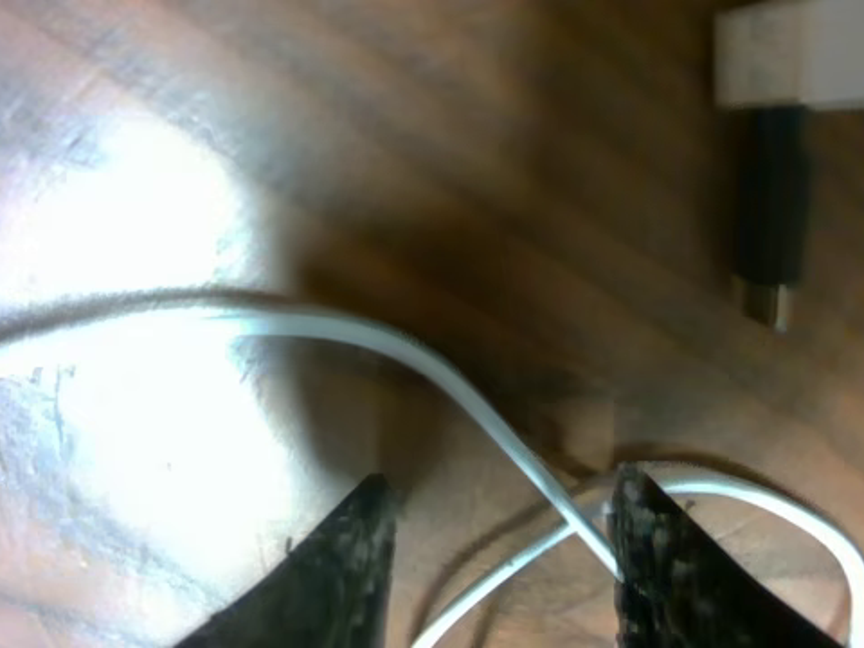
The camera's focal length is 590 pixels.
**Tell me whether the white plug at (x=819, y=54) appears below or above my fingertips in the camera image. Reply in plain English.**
The white plug at (x=819, y=54) appears above the fingertips in the camera image.

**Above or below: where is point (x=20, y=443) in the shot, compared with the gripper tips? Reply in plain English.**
Point (x=20, y=443) appears above the gripper tips in the shot.

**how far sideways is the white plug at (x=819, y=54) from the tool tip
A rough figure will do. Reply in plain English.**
The lateral move that lines the hand up with the white plug at (x=819, y=54) is 4 centimetres to the right.

